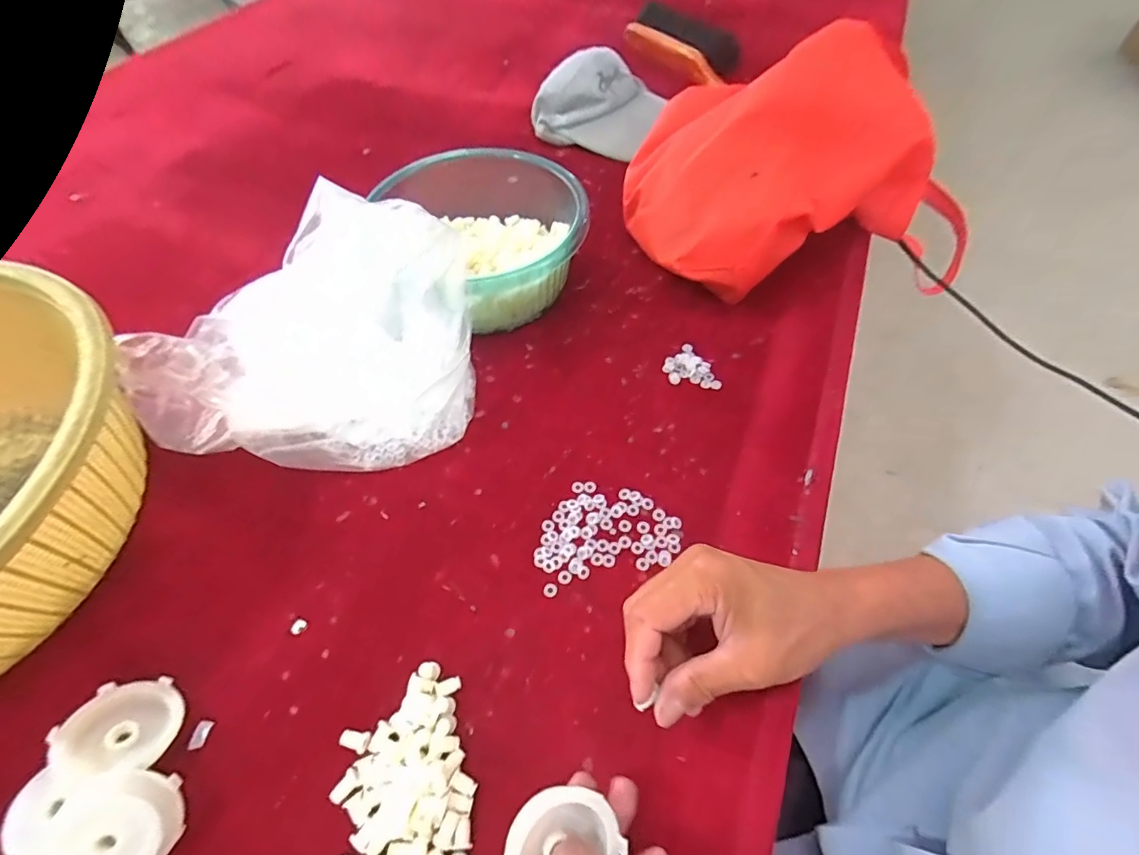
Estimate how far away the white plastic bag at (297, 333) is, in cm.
41.1
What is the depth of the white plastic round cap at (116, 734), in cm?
30.5
